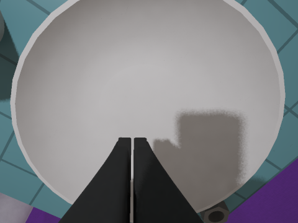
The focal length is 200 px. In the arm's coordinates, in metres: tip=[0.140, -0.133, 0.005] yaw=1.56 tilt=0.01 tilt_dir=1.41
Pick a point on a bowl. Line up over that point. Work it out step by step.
Bowl: pixel (150, 90)
Going straight down, the gripper lands at: (131, 92)
Gap right in the picture ≈ 0.016 m
Gap up in the picture ≈ 0.002 m
Picture right, in the arm's axes = (cos(yaw), sin(yaw)) = (cos(1.56), sin(1.56)) = (0.011, 1.000)
Picture up, in the arm's axes = (-sin(yaw), cos(yaw)) = (-1.000, 0.011)
Move = gap right × picture right + gap up × picture up = 0.016 × (0.011, 1.000) + 0.002 × (-1.000, 0.011) = (-0.002, 0.016) m
Target = tip + move = (0.140, -0.133) + (-0.002, 0.016) = (0.138, -0.117) m
Distance to move = √((-0.002)² + 0.016²) = 0.016 m
Already lined up (within 0.02 m)? 0.016 < 0.02, so yes
